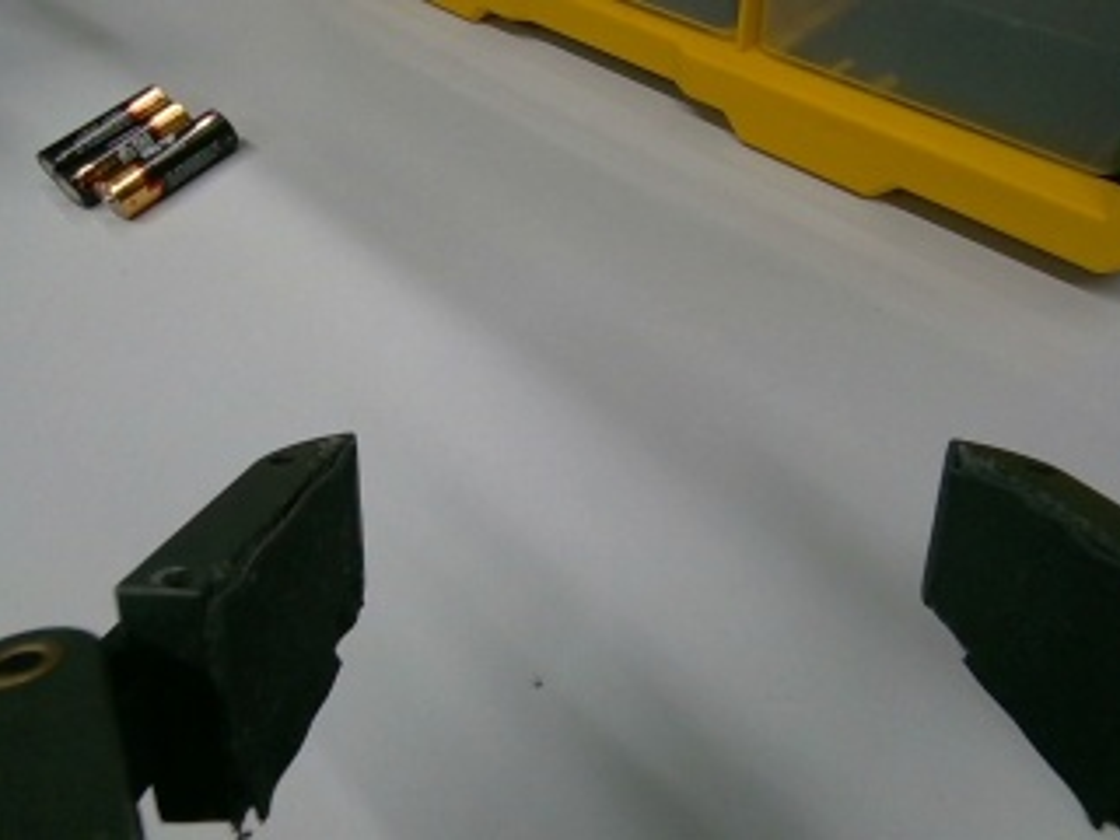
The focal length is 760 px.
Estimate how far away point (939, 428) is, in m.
0.179
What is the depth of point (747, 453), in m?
0.179
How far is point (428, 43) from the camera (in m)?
0.315
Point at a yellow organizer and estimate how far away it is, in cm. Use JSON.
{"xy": [1069, 117], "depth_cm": 19.4}
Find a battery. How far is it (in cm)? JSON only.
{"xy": [201, 148], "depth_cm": 26.5}
